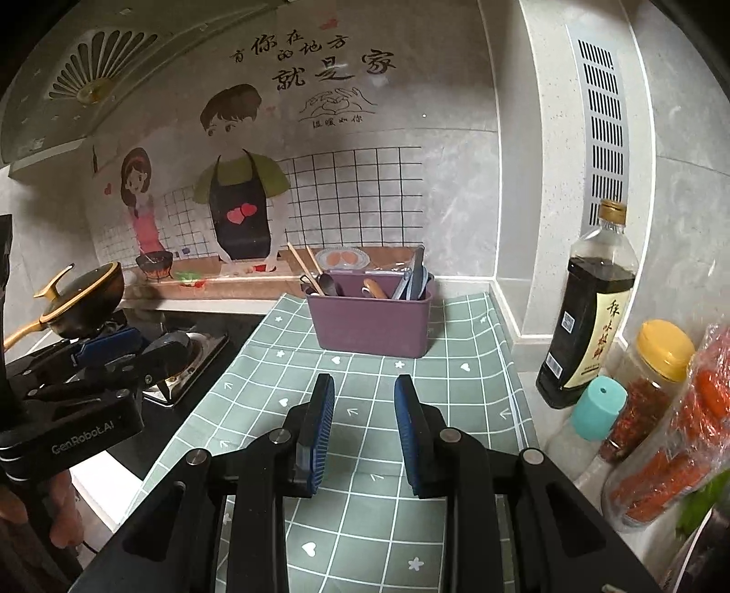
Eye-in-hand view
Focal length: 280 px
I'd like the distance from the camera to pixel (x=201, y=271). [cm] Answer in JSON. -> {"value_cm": 66}
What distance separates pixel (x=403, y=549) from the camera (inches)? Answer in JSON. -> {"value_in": 7}
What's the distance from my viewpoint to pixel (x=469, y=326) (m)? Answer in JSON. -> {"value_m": 0.47}
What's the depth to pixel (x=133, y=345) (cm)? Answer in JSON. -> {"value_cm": 16}
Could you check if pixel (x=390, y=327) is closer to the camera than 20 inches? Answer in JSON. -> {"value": true}
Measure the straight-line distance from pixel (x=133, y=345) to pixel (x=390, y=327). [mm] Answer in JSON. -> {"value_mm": 323}
